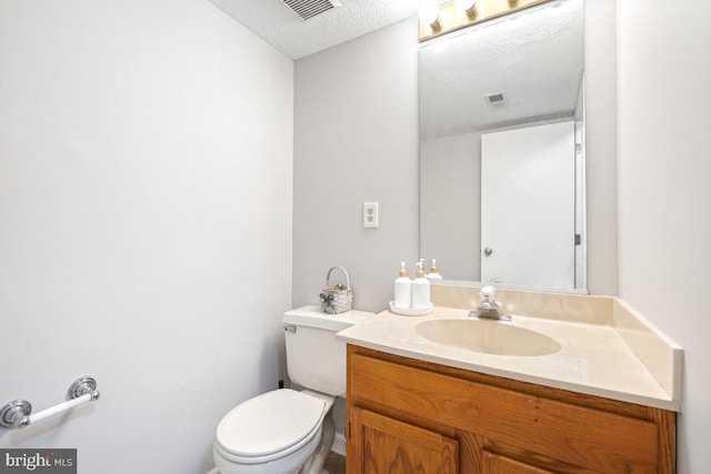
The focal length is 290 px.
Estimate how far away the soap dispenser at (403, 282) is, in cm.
129.4
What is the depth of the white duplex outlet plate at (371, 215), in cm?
154.6
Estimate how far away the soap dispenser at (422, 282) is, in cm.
127.1
